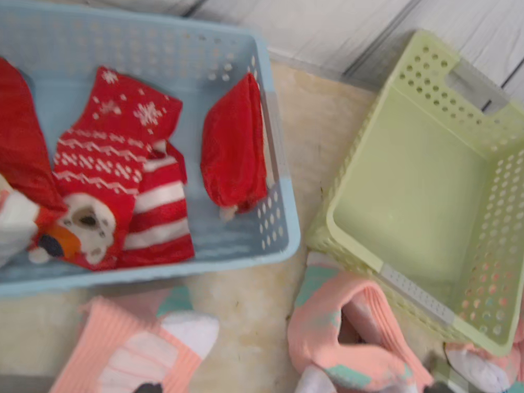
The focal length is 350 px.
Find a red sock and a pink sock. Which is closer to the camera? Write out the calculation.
Red sock: at (129, 116), depth ≈ 32.3 cm
Pink sock: at (150, 341), depth ≈ 25.4 cm
Comparison: 25.4 < 32.3
Closer: pink sock
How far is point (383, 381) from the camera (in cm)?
29.9
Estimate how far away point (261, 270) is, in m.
0.352
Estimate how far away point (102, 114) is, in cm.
32.2
